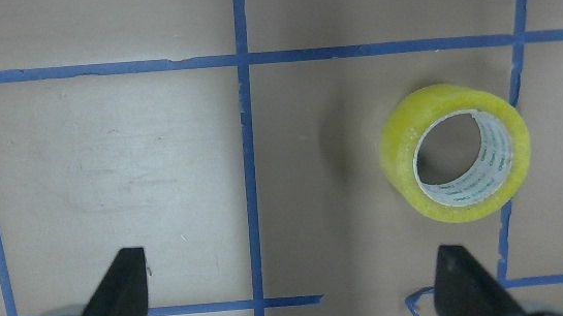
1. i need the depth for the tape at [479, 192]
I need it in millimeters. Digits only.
406
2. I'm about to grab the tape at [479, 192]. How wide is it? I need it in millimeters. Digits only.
118
